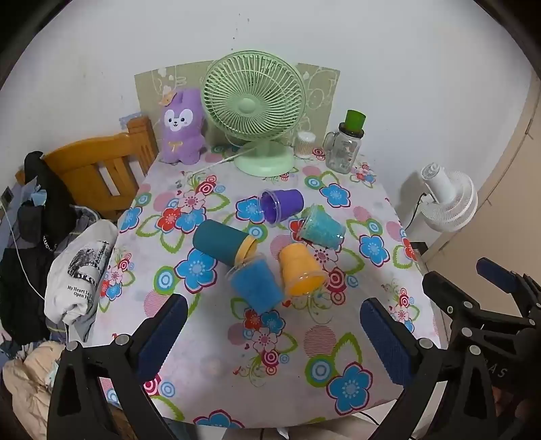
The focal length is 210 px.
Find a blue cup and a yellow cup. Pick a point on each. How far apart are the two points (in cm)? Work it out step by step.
Blue cup: at (320, 228), depth ≈ 37.9 cm
Yellow cup: at (303, 275), depth ≈ 30.0 cm
Difference across the image ≈ 8.4 cm
Depth difference = 37.9 − 30.0 = 7.9 cm
Total distance = √(difference across the image² + depth difference²) = √(8.4² + 7.9²) = 11.5 cm
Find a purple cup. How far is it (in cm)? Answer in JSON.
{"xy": [279, 205], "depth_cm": 39.1}
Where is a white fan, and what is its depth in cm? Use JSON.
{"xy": [448, 203], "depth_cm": 58.4}
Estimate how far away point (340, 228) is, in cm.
39.0
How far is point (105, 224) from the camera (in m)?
0.569
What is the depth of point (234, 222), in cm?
44.0
